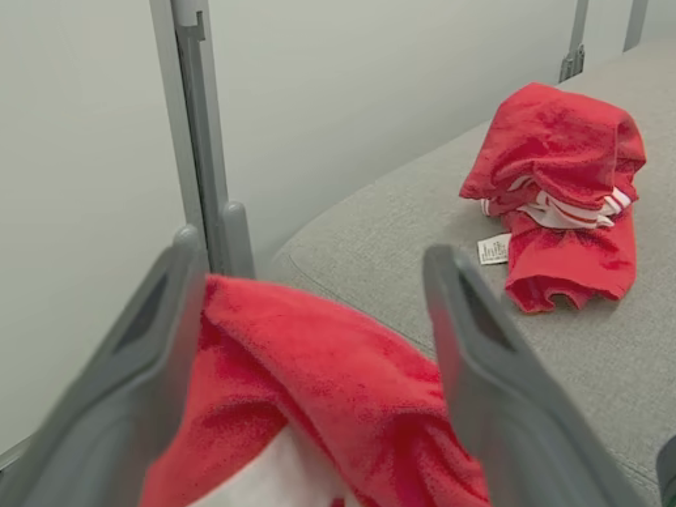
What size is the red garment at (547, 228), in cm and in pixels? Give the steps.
Real size ~ 16.9 cm
Edges: (540, 310), (560, 90)
Apparent size = sqrt((560 - 540)**2 + (310 - 90)**2) = 221 px
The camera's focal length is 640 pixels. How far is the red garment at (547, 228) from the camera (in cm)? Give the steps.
Depth = focal length * real size / apparent size = 640 * 16.9 / 221 = 48.9 cm
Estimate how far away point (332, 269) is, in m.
0.56
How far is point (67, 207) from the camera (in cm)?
68.3
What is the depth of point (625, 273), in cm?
47.6
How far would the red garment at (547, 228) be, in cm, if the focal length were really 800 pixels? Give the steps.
Depth = focal length * real size / apparent size = 800 * 16.9 / 221 = 61.2 cm
